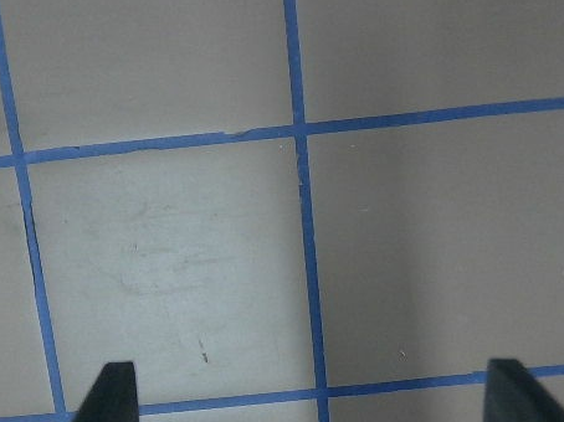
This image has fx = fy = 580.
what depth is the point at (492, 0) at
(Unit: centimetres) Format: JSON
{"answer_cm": 49}
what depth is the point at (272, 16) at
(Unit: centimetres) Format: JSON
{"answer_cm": 48}
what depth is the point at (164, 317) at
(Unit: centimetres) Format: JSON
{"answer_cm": 52}
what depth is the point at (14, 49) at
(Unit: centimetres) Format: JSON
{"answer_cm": 48}
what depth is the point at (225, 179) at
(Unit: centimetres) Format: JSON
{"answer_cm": 50}
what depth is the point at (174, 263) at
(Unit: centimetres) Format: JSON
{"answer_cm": 51}
